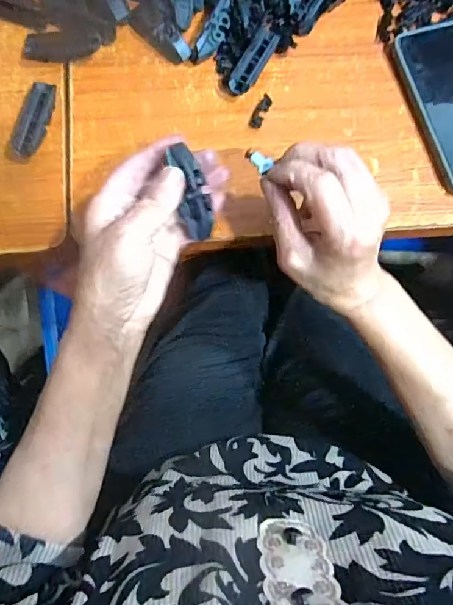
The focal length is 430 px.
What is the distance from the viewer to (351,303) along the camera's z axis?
335mm

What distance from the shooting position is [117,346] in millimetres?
293

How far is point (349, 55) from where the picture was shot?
41.3cm

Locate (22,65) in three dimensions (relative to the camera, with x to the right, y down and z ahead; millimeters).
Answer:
(-196, -228, 390)

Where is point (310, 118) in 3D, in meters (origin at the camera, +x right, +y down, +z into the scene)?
(0.078, -0.172, 0.401)

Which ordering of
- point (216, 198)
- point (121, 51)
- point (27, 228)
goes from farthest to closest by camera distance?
point (121, 51) → point (27, 228) → point (216, 198)

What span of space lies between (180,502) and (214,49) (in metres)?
0.388

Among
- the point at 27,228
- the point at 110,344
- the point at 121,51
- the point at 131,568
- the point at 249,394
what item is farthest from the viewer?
the point at 249,394

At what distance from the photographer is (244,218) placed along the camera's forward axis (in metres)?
0.378

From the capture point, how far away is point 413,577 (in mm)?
235

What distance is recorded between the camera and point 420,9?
42.9cm

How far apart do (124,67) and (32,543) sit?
0.407m

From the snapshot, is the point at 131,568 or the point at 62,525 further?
the point at 62,525

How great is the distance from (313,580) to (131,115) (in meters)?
0.380

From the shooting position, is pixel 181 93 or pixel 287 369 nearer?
pixel 181 93

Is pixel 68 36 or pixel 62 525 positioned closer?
pixel 62 525

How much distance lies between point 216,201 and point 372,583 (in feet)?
0.850

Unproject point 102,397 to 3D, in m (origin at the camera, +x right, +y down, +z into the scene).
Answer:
(-0.088, 0.067, 0.299)

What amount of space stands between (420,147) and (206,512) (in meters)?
0.359

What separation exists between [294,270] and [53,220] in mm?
213

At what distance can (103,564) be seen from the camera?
261 mm

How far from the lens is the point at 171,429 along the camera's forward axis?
1.538 ft

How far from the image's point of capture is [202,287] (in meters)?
0.512
